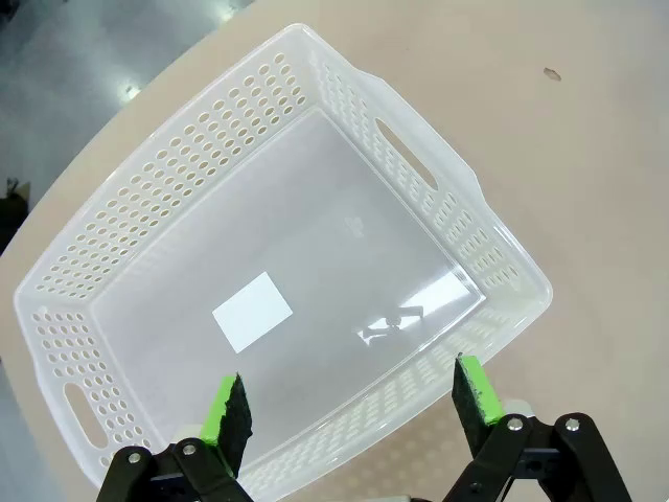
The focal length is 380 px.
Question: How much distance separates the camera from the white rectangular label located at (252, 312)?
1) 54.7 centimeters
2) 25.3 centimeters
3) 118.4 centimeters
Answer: 2

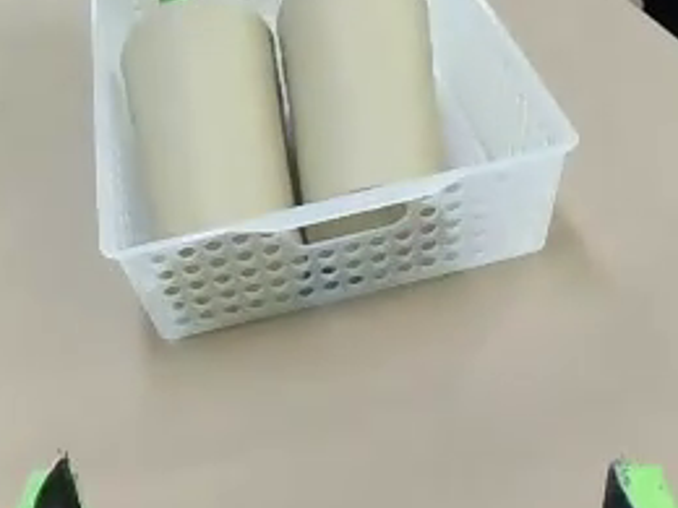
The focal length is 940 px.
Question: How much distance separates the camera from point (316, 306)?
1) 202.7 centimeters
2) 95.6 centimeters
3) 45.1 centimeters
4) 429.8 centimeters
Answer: 3

